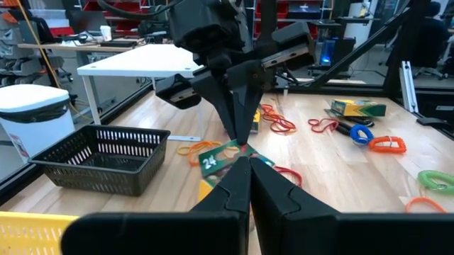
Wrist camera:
Thinking about the black basket at (106, 159), would the yellow basket at (32, 231) need to go farther away from the camera or closer to the camera to end up in the same spot? Farther.
So in this frame, is the gripper off to the right or the left of the black basket at (106, 159)? Right.
Based on the image, should the gripper go left or right to approach the yellow basket at (32, 231)? Left.
With respect to the yellow basket at (32, 231), does the black basket at (106, 159) appear down or up in the frame? Up.
